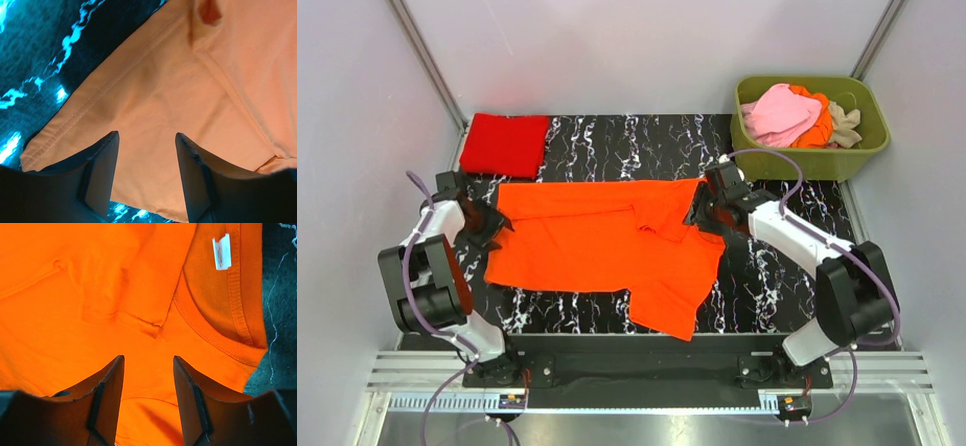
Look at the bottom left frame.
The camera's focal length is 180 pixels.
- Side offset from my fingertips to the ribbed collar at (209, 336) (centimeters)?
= 6.8 to the right
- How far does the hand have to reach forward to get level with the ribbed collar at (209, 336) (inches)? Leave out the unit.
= 1.9
